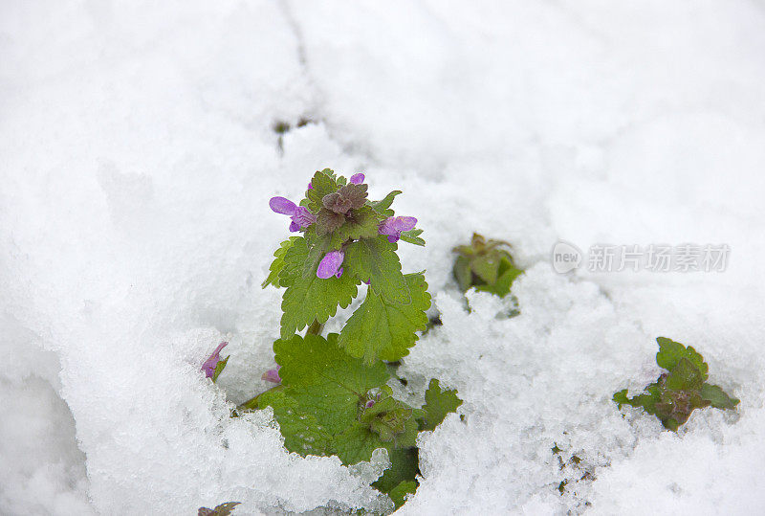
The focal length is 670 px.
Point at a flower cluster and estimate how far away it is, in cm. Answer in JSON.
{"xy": [336, 219], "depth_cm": 13.8}
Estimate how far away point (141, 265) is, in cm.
17.9
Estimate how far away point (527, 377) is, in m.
0.186
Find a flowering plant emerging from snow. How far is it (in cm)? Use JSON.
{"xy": [370, 338], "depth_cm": 15.2}
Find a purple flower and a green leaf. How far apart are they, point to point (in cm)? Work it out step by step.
Purple flower: at (293, 212), depth ≈ 14.2 cm
Green leaf: at (334, 402), depth ≈ 15.9 cm
Gap in the image plane ≈ 4.5 cm
Depth gap = 15.9 - 14.2 = 1.7 cm
Total distance = sqrt(gap in the image plane^2 + depth gap^2) = sqrt(4.5^2 + 1.7^2) = 4.8 cm
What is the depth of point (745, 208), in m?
0.247
